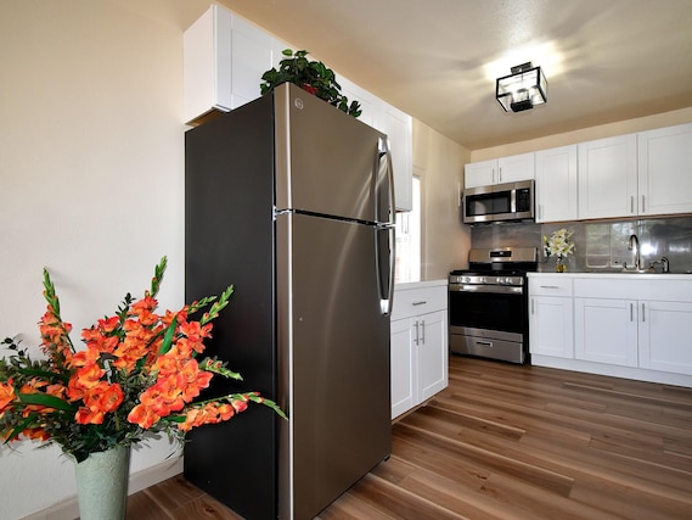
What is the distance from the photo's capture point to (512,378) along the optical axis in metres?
3.39

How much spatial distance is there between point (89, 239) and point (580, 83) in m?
3.69

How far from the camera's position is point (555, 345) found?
366 cm

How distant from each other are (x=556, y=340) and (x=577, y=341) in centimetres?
18

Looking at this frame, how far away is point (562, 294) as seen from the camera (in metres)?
3.64

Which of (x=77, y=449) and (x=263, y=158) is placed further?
(x=263, y=158)

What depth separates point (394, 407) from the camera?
2.28 meters

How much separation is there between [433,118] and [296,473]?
3.54 meters

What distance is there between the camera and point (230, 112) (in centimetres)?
160

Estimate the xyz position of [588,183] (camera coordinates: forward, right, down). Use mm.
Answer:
(3797, 2532, -803)

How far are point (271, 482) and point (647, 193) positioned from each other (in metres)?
4.08

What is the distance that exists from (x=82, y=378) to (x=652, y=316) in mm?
4069

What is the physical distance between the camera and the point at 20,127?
4.67 ft

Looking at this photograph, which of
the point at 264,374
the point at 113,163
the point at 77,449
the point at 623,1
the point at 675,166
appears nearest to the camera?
the point at 77,449

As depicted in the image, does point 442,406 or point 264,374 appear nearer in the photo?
point 264,374

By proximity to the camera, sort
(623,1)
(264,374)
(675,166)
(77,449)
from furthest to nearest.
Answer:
(675,166)
(623,1)
(264,374)
(77,449)

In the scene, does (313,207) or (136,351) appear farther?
(313,207)

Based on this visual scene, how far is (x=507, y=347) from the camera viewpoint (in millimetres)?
3834

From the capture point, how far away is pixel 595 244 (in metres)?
4.06

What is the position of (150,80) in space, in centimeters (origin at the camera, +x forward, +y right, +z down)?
(179, -98, -89)

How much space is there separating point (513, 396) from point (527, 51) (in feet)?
8.53

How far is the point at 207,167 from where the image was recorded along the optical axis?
5.69 ft

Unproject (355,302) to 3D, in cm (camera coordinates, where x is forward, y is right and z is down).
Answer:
(171, 5, 20)
